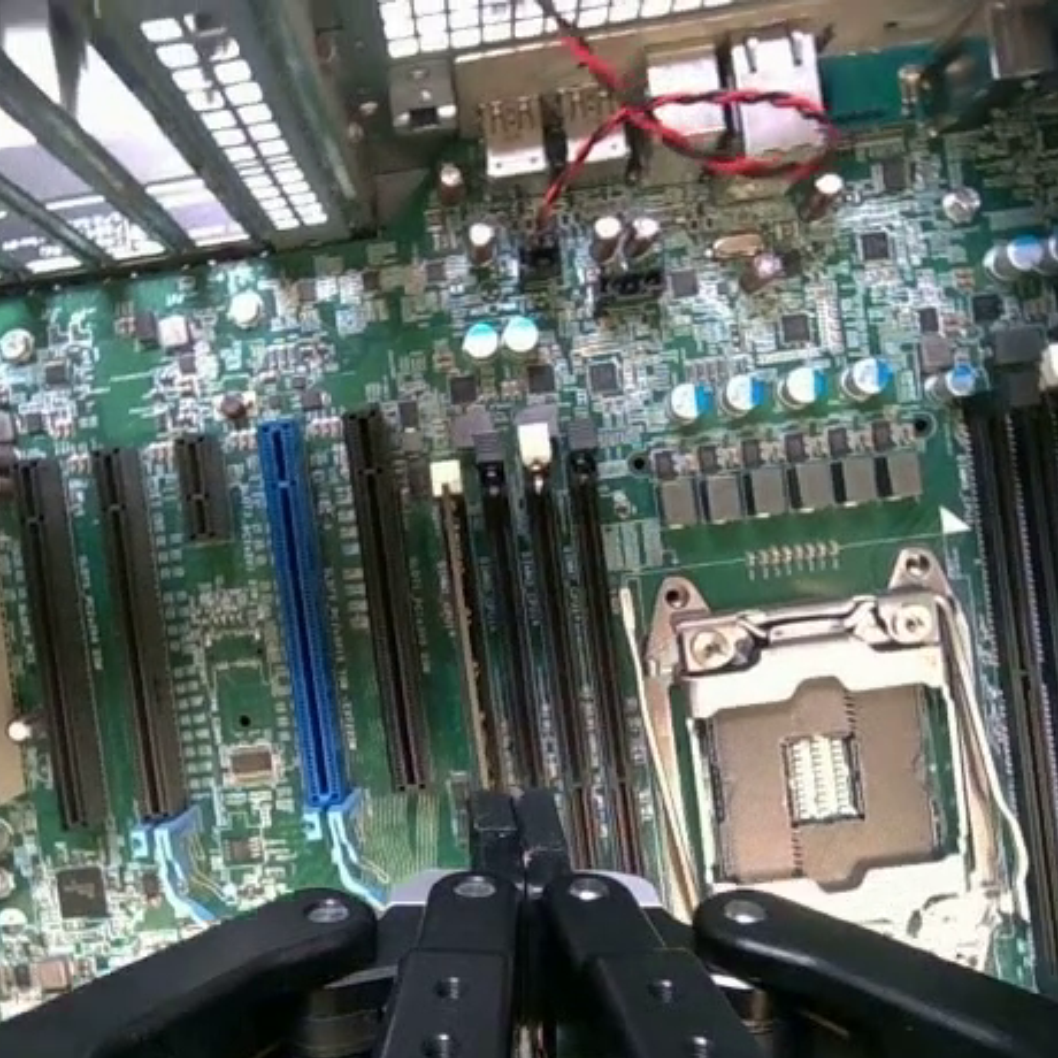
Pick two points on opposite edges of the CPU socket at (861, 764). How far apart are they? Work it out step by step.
Real size ≈ 7.3 cm
Edges: (674, 796), (985, 744)
Apparent size = √((985 - 674)² + (796 - 744)²) = 315 px
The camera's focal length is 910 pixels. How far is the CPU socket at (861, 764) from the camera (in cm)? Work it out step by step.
Distance from the camera = focal length · real size / apparent size = 910 · 7.3 / 315 = 21.1 cm
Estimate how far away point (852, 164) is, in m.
0.210
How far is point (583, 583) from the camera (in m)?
0.211
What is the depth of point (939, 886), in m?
0.208
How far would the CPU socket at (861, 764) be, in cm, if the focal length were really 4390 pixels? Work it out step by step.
Distance from the camera = focal length · real size / apparent size = 4390 · 7.3 / 315 = 101.7 cm
